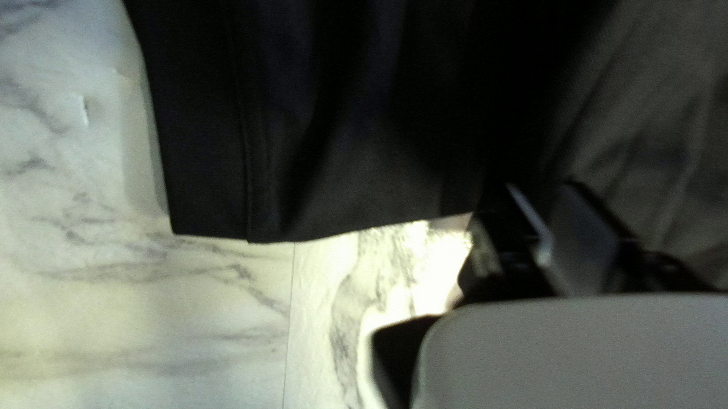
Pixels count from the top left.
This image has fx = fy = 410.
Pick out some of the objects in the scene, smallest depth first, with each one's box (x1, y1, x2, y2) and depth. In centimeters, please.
1. black fabric garment: [126, 0, 483, 242], 14.3 cm
2. black fabric garment: [499, 0, 728, 289], 15.8 cm

